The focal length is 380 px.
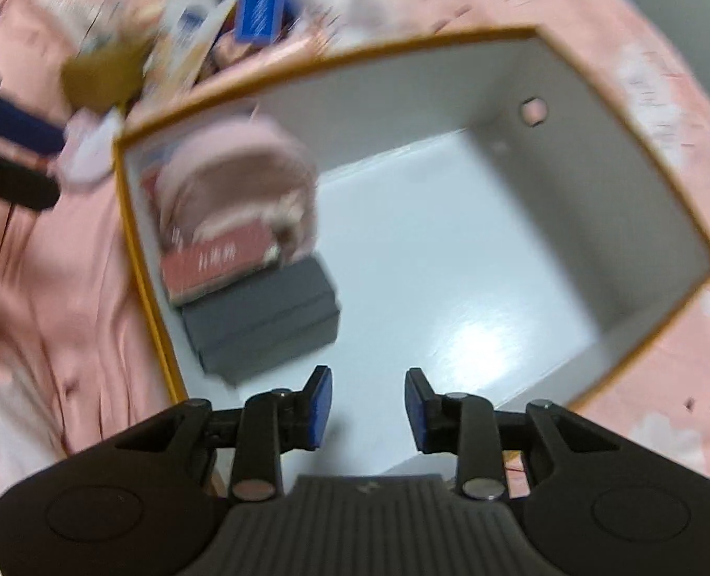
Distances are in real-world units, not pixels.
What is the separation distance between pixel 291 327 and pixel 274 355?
0.102ft

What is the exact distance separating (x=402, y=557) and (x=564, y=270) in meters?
0.29

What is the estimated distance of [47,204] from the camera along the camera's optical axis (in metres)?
0.17

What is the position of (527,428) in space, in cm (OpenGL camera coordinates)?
(4.1, -3.4, -8.4)

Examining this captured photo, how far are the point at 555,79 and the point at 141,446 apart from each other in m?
0.34

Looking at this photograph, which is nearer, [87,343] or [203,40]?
[87,343]

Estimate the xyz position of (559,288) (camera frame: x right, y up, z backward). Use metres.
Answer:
(0.160, 0.000, -0.278)

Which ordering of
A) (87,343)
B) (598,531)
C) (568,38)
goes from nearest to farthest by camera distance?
1. (598,531)
2. (87,343)
3. (568,38)

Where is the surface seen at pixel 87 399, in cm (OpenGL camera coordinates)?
(-19.0, -7.9, -22.3)

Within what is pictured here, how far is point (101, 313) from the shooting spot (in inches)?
9.47

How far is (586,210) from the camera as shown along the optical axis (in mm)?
279

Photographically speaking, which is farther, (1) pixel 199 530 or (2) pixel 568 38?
(2) pixel 568 38

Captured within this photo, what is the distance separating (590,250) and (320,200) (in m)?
0.22

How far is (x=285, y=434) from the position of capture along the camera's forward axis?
0.10 metres

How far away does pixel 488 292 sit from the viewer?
0.28 metres

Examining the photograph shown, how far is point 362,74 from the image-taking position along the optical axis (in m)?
0.23

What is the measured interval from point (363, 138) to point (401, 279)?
0.357 ft

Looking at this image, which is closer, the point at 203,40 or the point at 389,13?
the point at 203,40

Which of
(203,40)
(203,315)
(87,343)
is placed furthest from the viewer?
(203,40)

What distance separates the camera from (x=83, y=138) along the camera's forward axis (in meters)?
0.27

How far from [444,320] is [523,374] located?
7.0 centimetres

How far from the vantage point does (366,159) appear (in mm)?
298

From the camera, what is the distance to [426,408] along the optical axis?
0.10 metres
